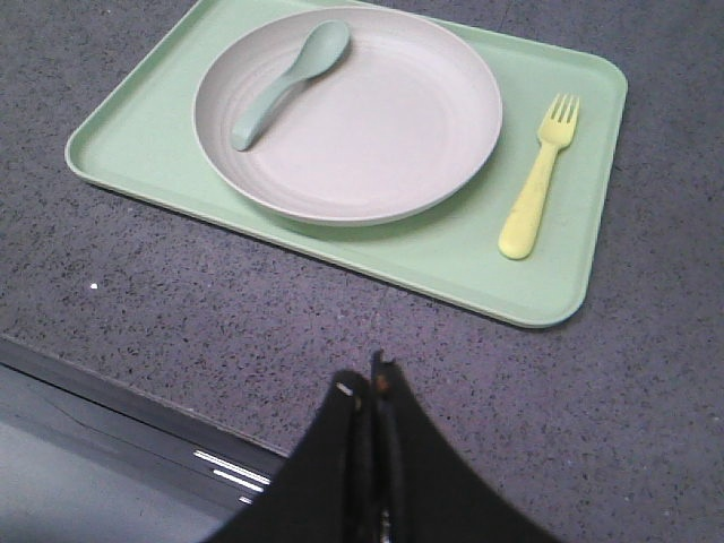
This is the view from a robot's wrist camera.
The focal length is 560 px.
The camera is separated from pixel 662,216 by 15.2 in.
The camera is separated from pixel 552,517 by 11.2 in.
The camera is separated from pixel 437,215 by 15.2 in.
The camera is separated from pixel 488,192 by 15.6 in.
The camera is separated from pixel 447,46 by 17.8 in.
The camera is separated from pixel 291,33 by 18.3 in.
